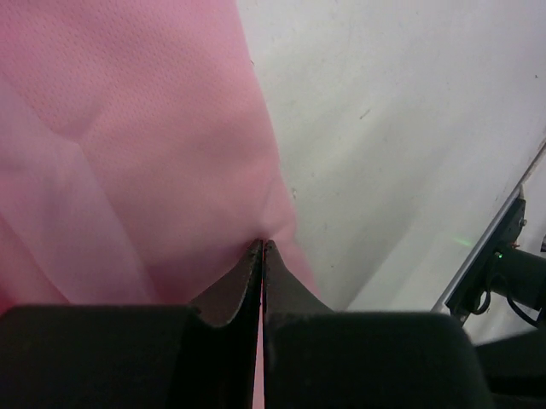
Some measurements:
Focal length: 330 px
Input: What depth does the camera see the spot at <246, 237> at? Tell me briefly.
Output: Looking through the camera, the spot at <246, 237> is about 0.147 metres away.
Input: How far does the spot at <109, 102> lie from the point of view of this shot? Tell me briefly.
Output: Relative to the camera, the spot at <109, 102> sits at a depth of 0.098 metres.
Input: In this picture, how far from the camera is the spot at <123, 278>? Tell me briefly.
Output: Looking through the camera, the spot at <123, 278> is about 0.117 metres away.
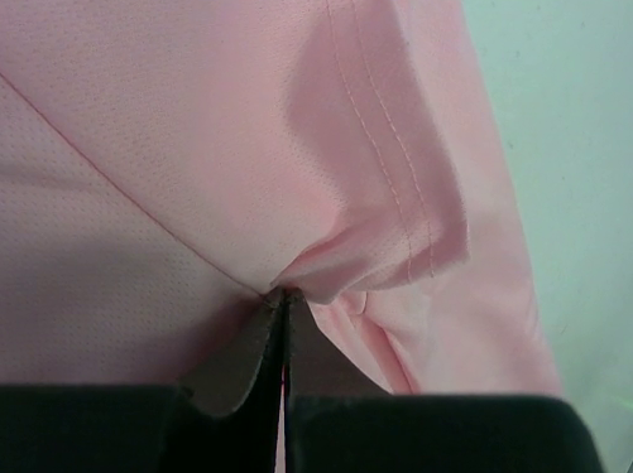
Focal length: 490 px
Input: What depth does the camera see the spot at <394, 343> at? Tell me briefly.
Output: Looking through the camera, the spot at <394, 343> is about 0.181 metres away.
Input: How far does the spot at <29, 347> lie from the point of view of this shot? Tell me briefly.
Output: Relative to the camera, the spot at <29, 347> sits at a depth of 0.104 metres.
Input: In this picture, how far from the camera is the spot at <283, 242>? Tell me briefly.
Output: Looking through the camera, the spot at <283, 242> is about 0.139 metres away.
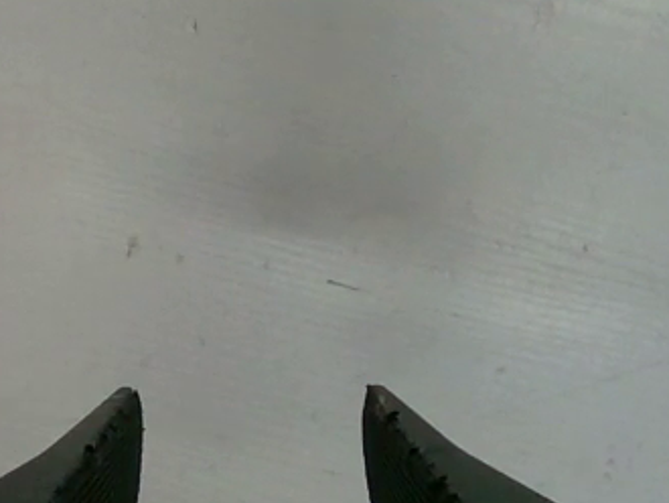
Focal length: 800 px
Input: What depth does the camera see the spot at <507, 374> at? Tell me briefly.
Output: Looking through the camera, the spot at <507, 374> is about 0.233 metres away.
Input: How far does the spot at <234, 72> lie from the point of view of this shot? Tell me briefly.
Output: Relative to the camera, the spot at <234, 72> sits at a depth of 0.212 metres.
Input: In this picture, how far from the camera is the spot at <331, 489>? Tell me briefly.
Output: Looking through the camera, the spot at <331, 489> is about 0.250 metres away.
